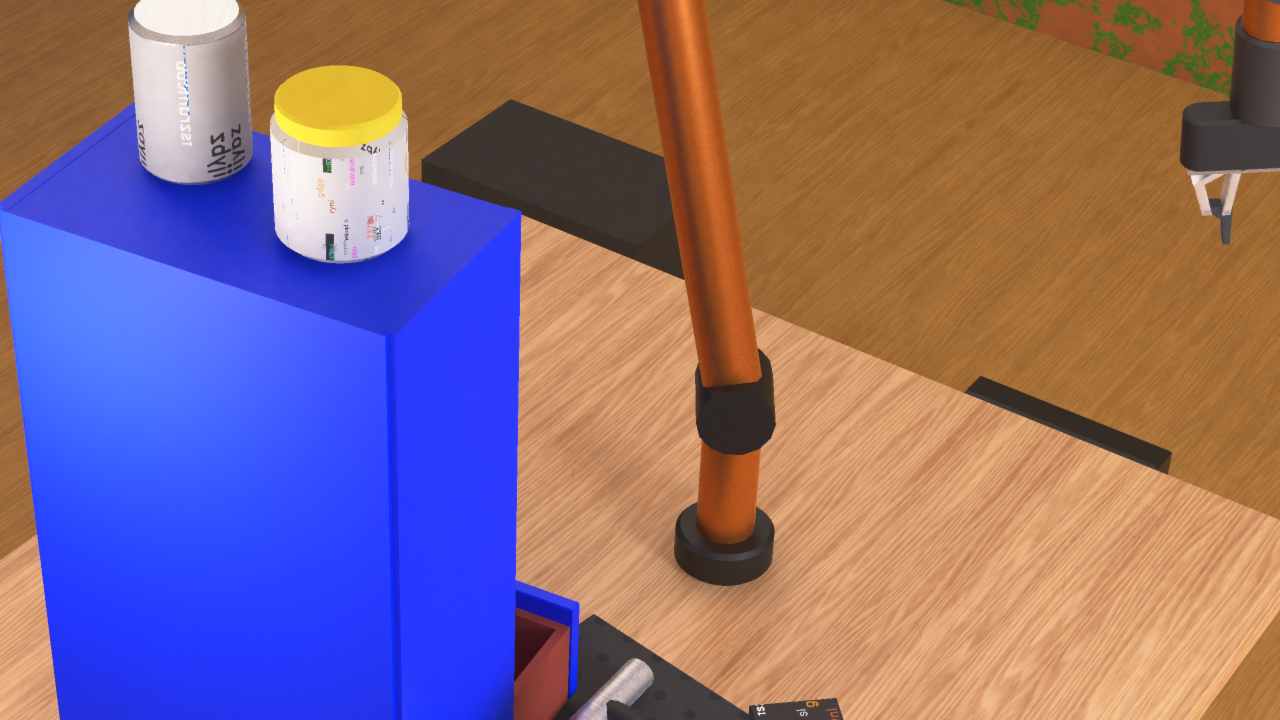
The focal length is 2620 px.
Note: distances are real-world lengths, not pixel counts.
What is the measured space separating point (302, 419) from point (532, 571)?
0.631 meters

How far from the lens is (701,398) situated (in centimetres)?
214.8

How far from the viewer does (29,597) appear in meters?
2.197

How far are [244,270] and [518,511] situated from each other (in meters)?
0.726

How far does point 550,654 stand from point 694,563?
236 mm

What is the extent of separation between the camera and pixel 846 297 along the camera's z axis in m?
4.300

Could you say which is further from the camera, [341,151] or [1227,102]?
[1227,102]

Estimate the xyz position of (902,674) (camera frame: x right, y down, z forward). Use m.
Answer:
(0.216, 0.259, 2.162)

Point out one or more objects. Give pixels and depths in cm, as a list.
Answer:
- can (191, 89): 166.0 cm

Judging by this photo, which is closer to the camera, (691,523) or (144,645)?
(144,645)

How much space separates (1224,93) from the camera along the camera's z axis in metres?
4.899

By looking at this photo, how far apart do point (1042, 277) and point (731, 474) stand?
2272 mm

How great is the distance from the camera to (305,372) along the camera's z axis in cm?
162.4

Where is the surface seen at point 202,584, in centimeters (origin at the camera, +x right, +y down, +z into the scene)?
(-29.6, 15.2, 177.6)

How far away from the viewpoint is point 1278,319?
429.8 cm

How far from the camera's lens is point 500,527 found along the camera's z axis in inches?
71.70

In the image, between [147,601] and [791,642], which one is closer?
[147,601]

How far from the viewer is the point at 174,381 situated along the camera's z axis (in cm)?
168.2
